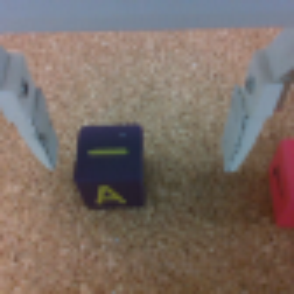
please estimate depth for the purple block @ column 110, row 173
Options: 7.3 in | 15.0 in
7.3 in
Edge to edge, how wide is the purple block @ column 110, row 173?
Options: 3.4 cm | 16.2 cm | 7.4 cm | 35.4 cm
3.4 cm
